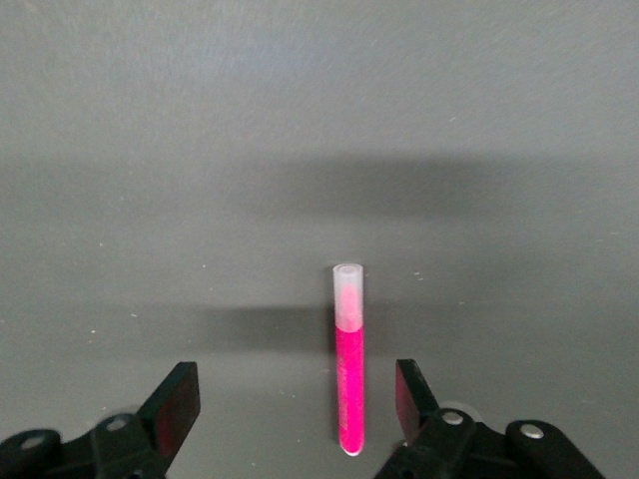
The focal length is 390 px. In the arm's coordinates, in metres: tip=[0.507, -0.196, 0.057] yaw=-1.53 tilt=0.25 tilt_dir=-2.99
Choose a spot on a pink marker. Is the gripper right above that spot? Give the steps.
Pink marker: pixel (346, 274)
Going straight down, the gripper lands at: (301, 312)
Error right in the picture ≈ 0.026 m
Error up in the picture ≈ 0.025 m
Picture right, in the arm's axes = (cos(yaw), sin(yaw)) = (cos(-1.53), sin(-1.53)) = (0.041, -0.999)
Picture up, in the arm's axes = (-sin(yaw), cos(yaw)) = (0.999, 0.041)
Move = error right · picture right + error up · picture up = 0.026 · (0.041, -0.999) + 0.025 · (0.999, 0.041) = (0.026, -0.025) m
Goal = tip + move = (0.507, -0.196) + (0.026, -0.025) = (0.533, -0.221) m
Length of the move = √(0.026² + (-0.025)²) = 0.036 m
Lined up (within 0.02 m)? 0.036 ≥ 0.02, so no
